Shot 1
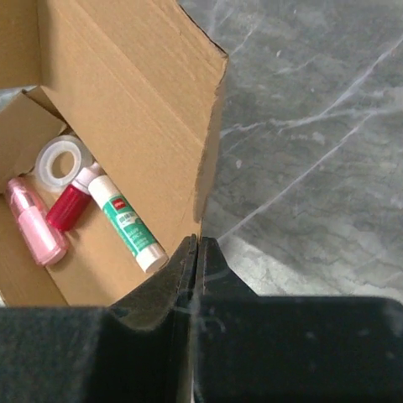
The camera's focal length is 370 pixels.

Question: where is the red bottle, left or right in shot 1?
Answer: left

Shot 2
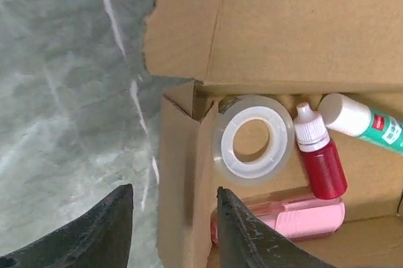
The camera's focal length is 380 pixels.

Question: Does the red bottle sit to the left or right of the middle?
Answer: right

